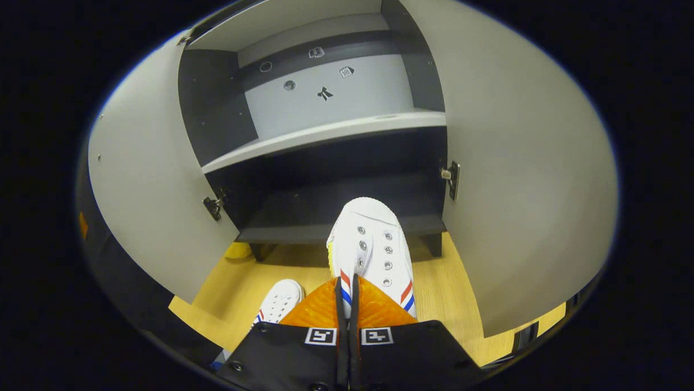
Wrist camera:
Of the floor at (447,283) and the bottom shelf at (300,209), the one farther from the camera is the bottom shelf.
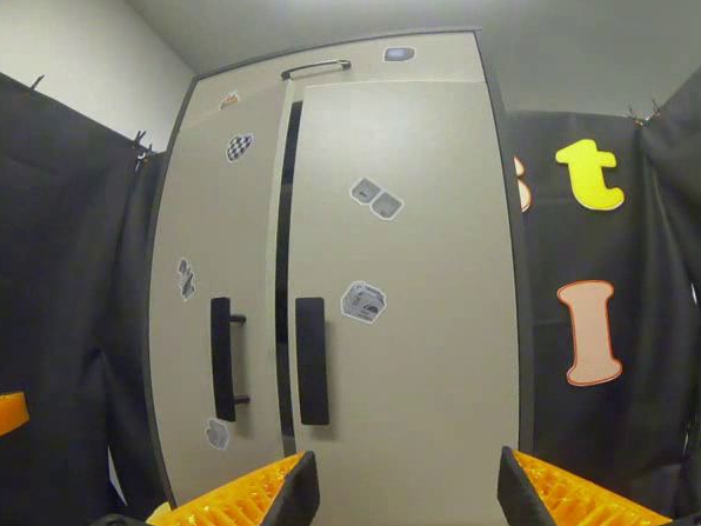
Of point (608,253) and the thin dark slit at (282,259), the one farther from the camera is point (608,253).
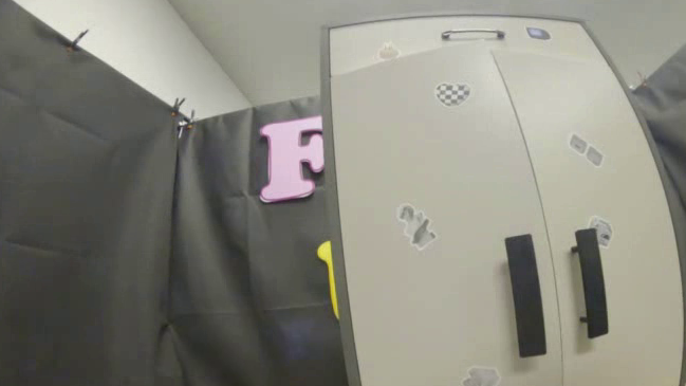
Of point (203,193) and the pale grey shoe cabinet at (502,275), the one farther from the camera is point (203,193).
